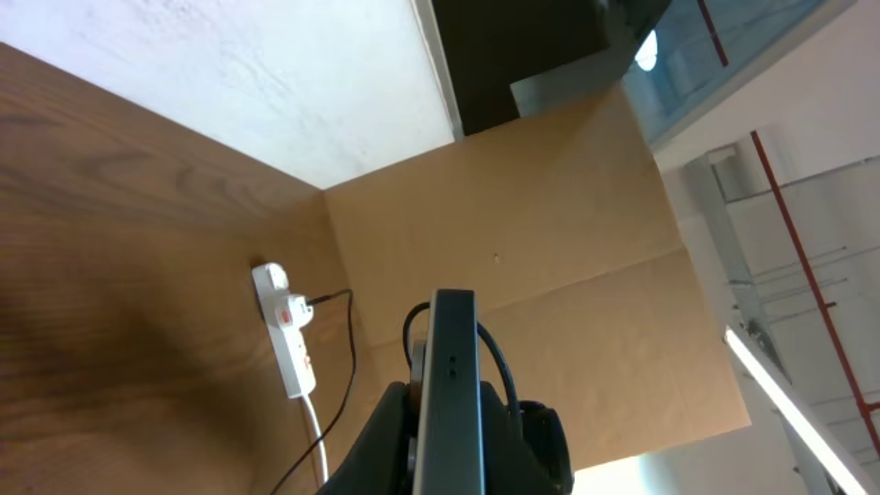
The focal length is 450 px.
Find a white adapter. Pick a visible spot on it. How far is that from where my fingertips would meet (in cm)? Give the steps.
Where the fingertips would meet: pixel (439, 406), depth ≈ 9.5 cm
White adapter: pixel (289, 311), depth ≈ 65.6 cm
Ahead = object depth - fingertip depth = 65.6 - 9.5 = 56.1 cm
Right of the fingertips ≈ -22.6 cm
Down from the fingertips ≈ 5.9 cm
Distance = √(ahead² + right² + down²) = √(56.1² + (-22.6)² + 5.9²) = 60.8 cm
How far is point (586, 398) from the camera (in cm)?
98.6
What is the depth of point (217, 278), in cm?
59.5
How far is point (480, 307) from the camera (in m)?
1.041
